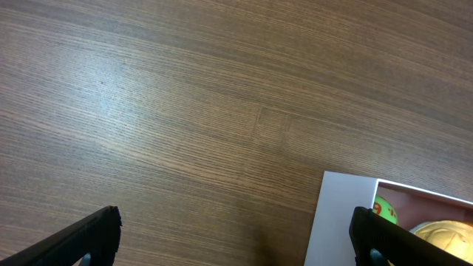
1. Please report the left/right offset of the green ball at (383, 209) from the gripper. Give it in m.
Close to 0.136 m right.
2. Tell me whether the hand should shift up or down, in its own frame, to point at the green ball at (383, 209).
Move down.
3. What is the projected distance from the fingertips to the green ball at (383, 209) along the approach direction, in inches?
Close to 3.8 in.
